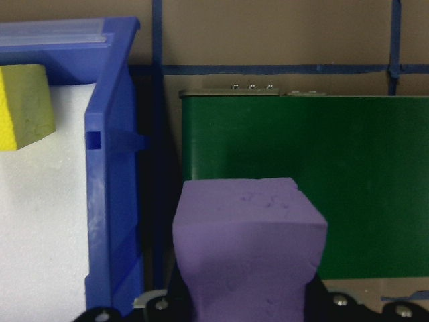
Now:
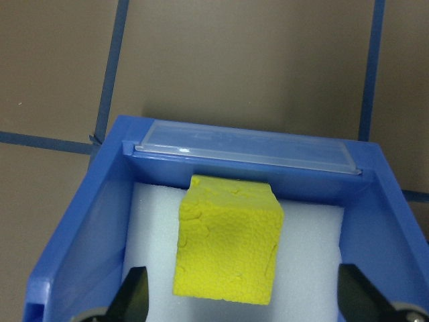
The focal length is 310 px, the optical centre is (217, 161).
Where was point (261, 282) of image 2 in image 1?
[5, 131]
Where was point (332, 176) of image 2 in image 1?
[84, 46]
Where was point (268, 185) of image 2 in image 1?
[36, 64]
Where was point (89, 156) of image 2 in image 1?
out of view
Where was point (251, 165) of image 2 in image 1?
[12, 47]
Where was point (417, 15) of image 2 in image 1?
out of view
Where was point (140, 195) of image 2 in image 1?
out of view
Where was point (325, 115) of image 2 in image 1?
[122, 8]
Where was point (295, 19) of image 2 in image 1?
out of view
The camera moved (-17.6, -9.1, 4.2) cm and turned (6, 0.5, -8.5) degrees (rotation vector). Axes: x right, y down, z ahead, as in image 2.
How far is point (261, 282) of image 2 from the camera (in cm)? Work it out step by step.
Match in image 1: (5, 131)
Lens distortion: small
With the camera's turn undone = (5, 131) rotated by (-6, -0.5, 8.5) degrees = (7, 132)
Shift in x = 7 - 261 = -254 px
Pixels from centre = 7 - 217 = -210 px
Depth = (focal length × move right - pixels from centre × move ahead) / shift = (310 × (-17.6) - (-210) × 4.2) / (-254) = (-5456 - (-882)) / (-254) = -4574 / (-254) = 18.0 cm
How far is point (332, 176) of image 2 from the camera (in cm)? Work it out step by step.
Match in image 1: (84, 46)
Lens distortion: small
With the camera's turn undone = (84, 46) rotated by (-6, -0.5, 8.5) degrees = (101, 64)
Shift in x = 101 - 332 = -231 px
Pixels from centre = 101 - 217 = -116 px
Depth = (focal length × move right - pixels from centre × move ahead) / shift = (310 × (-17.6) - (-116) × 4.2) / (-231) = (-5456 - (-487.2)) / (-231) = -4968.8 / (-231) = 21.5 cm
